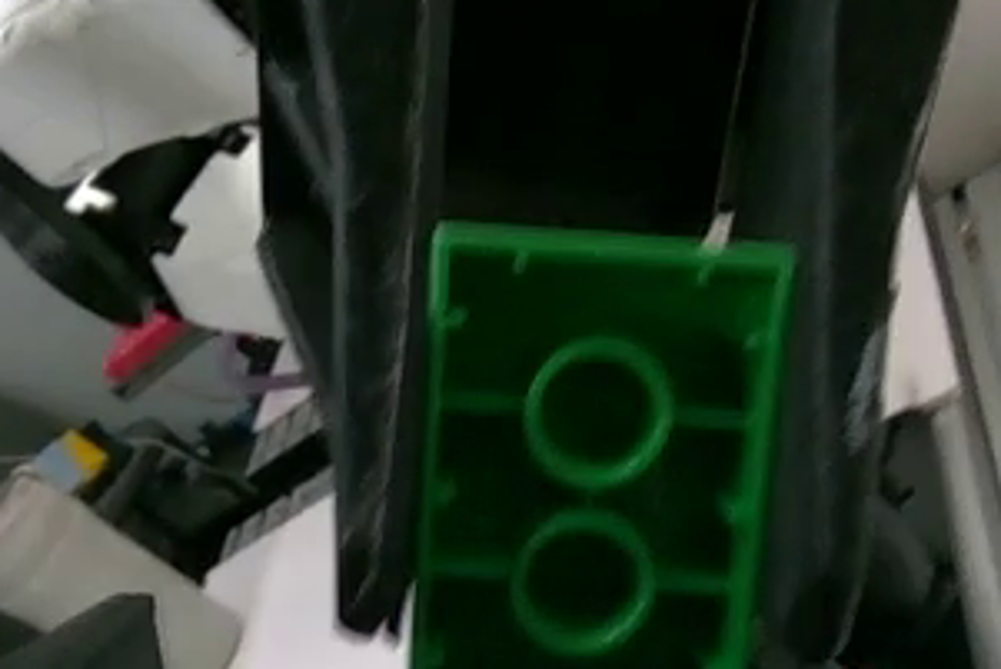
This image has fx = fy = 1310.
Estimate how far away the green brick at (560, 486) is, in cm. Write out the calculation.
True size ≈ 3.0 cm
Opposite edges: (424, 477), (762, 500)
Size in pixels = √((762 − 424)² + (500 − 477)²) = 339 px
Distance = focal length × true size ÷ size in pixels = 1310 × 3.0 ÷ 339 = 11.6 cm
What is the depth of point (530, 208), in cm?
17.7
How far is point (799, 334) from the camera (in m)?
0.113
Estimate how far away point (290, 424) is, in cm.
111.9
